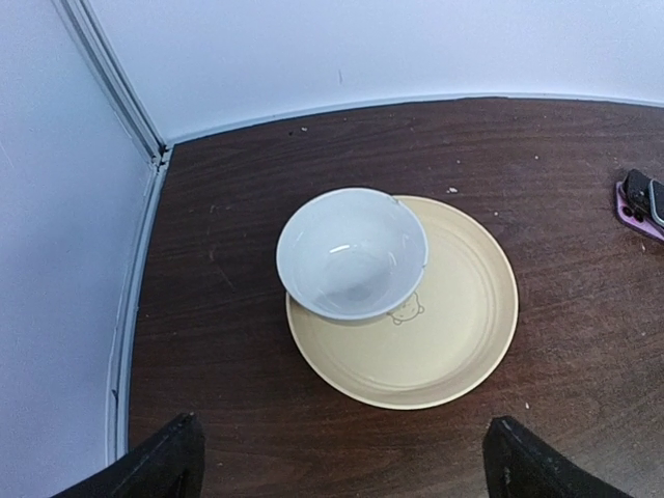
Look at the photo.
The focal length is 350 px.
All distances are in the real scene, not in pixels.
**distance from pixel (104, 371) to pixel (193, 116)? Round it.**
Around 38 centimeters

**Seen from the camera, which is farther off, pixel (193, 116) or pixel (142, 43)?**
Pixel (193, 116)

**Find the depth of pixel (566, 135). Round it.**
Around 41 centimeters

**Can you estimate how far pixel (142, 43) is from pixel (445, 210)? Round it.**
Around 44 centimeters

